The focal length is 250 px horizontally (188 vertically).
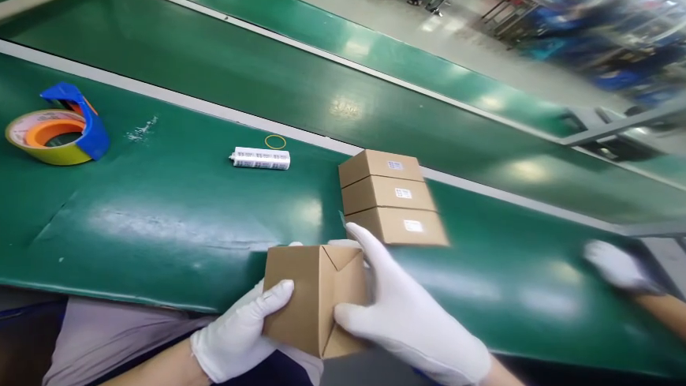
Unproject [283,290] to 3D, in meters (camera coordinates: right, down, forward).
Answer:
(-0.063, 0.130, 0.270)

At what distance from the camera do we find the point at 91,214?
28.2 centimetres

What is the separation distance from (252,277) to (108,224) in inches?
8.93

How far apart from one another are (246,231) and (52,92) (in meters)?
0.385

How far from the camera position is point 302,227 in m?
0.444

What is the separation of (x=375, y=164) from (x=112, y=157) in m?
0.435

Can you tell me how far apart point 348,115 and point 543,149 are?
87.8cm

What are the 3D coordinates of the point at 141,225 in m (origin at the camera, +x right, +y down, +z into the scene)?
(-0.282, 0.064, 0.312)

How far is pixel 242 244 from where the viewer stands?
1.244 ft

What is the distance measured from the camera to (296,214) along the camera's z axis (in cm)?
43.9

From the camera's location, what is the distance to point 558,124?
4.952 feet

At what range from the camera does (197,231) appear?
1.134ft

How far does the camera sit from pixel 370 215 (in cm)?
42.0

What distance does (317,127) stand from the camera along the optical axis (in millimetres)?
559

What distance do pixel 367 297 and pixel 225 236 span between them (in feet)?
0.711

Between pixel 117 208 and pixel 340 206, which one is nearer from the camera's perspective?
pixel 117 208

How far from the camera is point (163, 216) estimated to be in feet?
1.078

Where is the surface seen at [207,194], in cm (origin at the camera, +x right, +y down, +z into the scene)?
(-21.8, 0.7, 36.9)

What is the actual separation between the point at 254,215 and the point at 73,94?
356mm
